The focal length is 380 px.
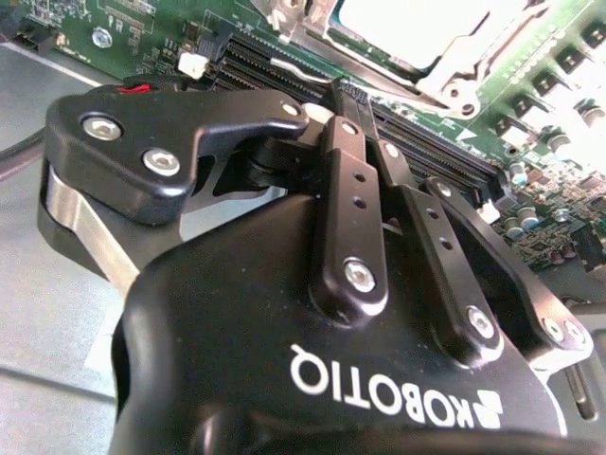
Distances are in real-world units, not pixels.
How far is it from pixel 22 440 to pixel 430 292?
10.0 centimetres

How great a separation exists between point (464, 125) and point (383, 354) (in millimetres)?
133

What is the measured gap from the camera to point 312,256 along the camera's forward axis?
0.068 meters

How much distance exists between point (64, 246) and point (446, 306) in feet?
0.259

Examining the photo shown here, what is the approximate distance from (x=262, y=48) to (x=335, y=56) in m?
0.028

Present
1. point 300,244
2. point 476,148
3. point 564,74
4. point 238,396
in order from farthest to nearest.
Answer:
point 476,148, point 564,74, point 300,244, point 238,396

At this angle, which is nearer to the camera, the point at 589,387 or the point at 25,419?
the point at 25,419

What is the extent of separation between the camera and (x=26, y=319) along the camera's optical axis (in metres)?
0.102

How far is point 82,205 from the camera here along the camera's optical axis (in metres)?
0.070

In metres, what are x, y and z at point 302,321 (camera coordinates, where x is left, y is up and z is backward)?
(0.000, -0.015, -0.059)

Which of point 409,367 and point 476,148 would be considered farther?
point 476,148

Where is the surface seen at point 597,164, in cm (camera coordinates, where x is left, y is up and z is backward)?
(-13.2, 2.8, -16.7)

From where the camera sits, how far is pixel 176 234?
0.072 m

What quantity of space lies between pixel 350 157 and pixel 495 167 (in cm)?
11.2

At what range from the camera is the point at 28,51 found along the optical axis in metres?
0.155

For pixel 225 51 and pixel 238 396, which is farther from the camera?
pixel 225 51

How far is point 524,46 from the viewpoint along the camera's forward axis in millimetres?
135

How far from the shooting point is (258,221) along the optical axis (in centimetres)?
7.3

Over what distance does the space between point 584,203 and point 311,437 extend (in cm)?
19.9

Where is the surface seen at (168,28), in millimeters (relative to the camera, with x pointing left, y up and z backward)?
(53, 78, -147)

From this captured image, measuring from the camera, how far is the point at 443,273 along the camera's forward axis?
0.073 metres

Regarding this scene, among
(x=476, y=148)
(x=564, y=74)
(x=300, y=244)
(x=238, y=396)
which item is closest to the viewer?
(x=238, y=396)

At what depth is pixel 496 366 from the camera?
69 millimetres
